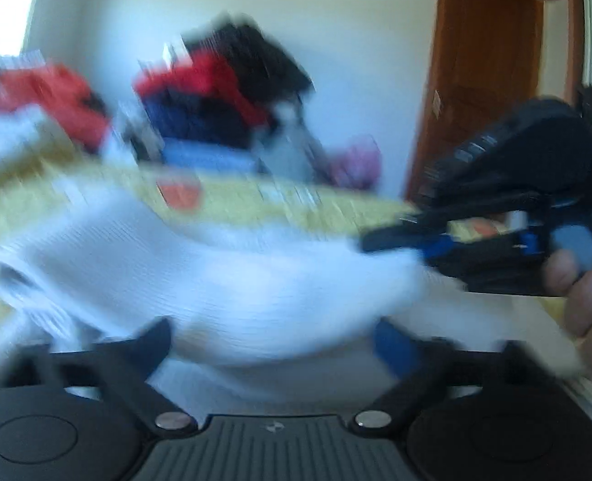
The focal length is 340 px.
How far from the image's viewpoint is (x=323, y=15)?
1906 millimetres

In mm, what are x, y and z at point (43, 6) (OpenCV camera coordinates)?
(-1773, -1697, 1488)

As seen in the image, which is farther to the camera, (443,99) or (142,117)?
(443,99)

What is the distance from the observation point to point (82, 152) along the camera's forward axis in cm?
61.4

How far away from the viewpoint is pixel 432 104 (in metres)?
2.029

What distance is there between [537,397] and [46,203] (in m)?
0.441

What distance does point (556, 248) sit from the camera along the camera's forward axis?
0.152 meters

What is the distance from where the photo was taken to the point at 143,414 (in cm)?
5.9

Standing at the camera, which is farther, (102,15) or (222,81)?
(102,15)

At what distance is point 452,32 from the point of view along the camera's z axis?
1830 mm

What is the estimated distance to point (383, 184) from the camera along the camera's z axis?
2257 mm

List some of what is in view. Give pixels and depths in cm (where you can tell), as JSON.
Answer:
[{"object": "white knit sweater", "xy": [233, 273]}, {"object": "brown door", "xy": [493, 86], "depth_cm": 192.5}]

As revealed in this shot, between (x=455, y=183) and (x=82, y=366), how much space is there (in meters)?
0.170

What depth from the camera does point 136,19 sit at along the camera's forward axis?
195.2cm

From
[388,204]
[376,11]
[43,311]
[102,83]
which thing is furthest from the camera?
[102,83]

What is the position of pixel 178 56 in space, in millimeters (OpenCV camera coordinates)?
(-667, -1080, 1702)

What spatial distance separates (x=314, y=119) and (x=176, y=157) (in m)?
1.565

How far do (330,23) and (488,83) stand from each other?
116.4 cm
